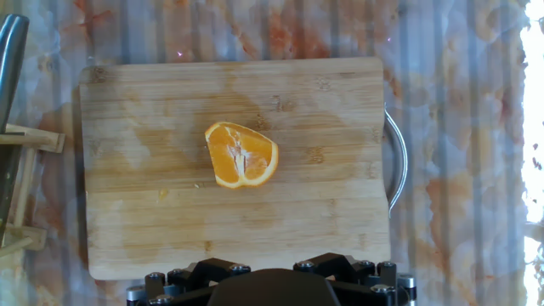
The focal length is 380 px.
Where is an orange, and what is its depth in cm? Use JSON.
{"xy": [242, 150], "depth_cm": 38.6}
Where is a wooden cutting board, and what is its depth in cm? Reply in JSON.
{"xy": [168, 221], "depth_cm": 42.1}
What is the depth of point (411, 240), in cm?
44.6
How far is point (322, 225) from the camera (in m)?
0.426
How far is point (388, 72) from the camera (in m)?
0.442
